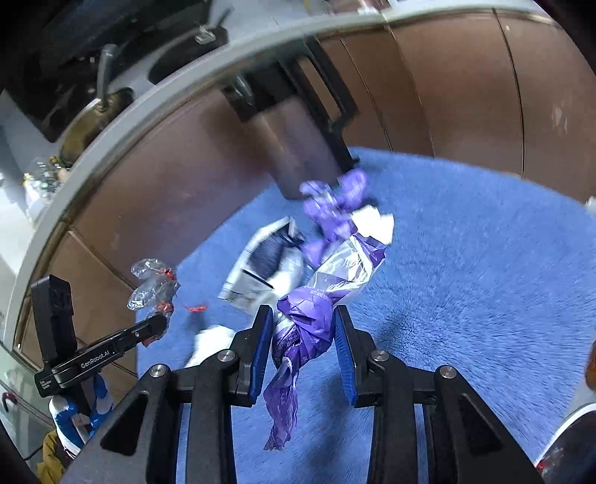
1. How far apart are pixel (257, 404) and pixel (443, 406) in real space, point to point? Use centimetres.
Around 17.2 centimetres
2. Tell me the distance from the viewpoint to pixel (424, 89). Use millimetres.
Around 637 millimetres
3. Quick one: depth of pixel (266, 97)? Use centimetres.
Around 27.3 centimetres
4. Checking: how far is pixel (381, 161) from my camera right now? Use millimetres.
Around 346 millimetres
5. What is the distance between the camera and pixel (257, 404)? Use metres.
Around 0.171 metres
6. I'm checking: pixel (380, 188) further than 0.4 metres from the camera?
No
